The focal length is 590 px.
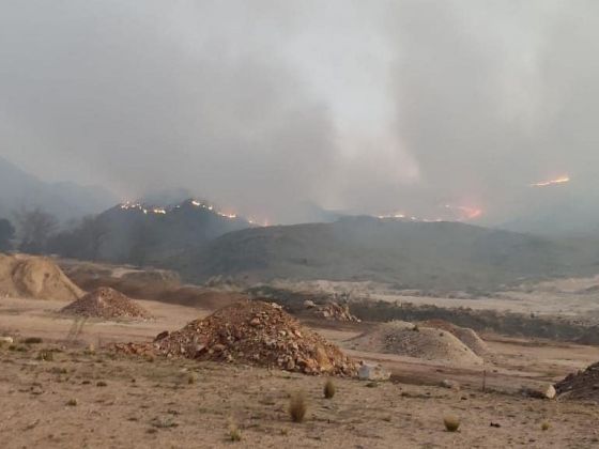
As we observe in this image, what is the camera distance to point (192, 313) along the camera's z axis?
6275 centimetres

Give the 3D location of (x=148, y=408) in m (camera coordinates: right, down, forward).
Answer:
(-3.85, 4.69, 14.84)

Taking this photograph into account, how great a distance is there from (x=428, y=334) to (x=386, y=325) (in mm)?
3615

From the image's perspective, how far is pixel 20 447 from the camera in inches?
430

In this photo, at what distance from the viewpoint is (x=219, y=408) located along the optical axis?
15353 millimetres

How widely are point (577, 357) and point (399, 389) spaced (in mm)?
29320

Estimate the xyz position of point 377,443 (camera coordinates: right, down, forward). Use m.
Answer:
(1.65, 4.68, 12.65)

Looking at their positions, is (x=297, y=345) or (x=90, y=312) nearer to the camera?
(x=297, y=345)

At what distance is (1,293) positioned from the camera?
205ft

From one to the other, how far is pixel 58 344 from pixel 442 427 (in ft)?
68.8

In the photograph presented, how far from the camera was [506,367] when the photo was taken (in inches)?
1423

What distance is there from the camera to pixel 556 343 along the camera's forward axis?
2135 inches

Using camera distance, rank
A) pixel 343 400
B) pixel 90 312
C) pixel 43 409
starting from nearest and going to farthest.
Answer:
pixel 43 409 → pixel 343 400 → pixel 90 312

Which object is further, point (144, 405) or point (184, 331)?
point (184, 331)

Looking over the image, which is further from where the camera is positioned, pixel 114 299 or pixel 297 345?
pixel 114 299

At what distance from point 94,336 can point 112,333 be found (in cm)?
263

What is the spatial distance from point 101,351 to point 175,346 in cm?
326

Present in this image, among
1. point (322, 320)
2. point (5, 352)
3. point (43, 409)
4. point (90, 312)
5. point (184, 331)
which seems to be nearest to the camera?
point (43, 409)

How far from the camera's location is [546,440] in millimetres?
13931

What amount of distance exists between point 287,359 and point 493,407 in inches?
344

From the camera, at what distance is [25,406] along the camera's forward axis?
14.2 meters

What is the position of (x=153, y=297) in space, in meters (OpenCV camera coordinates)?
(-19.49, 9.78, 77.90)

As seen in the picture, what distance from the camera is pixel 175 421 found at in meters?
13.6
